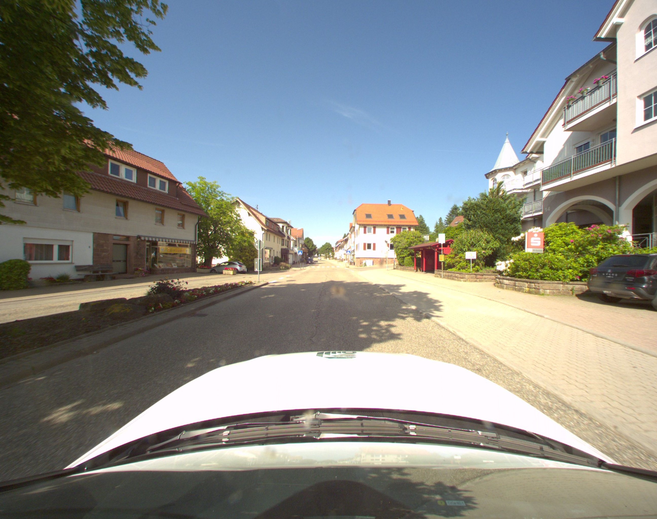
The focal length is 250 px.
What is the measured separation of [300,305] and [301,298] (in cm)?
155

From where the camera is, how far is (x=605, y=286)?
7413mm

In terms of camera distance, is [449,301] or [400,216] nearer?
[449,301]

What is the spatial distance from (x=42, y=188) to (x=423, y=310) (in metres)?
8.50

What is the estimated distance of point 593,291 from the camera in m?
7.87

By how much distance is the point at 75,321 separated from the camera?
5154 millimetres

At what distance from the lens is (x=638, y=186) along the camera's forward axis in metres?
11.2

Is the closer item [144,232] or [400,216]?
[144,232]

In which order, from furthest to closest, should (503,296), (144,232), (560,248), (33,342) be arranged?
(144,232) > (560,248) > (503,296) > (33,342)

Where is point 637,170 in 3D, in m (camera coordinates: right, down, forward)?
(13.94, -3.97, 11.25)

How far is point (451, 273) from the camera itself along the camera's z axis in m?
16.6

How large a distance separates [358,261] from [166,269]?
104ft

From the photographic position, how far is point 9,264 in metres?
11.1

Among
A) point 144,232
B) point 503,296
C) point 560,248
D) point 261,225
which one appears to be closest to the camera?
point 503,296

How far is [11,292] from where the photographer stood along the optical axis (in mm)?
10763

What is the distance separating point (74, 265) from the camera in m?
14.0

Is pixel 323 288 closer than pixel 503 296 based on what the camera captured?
No

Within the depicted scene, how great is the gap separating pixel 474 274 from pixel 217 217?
25.3 meters

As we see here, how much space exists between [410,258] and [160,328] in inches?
951

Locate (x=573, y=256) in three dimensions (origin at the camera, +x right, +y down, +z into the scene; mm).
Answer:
(9900, -67, 10140)

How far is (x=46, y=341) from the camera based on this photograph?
4072 millimetres

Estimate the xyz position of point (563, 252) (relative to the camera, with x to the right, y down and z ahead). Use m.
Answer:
(9.82, -0.25, 10.48)

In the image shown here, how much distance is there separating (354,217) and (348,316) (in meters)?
45.5
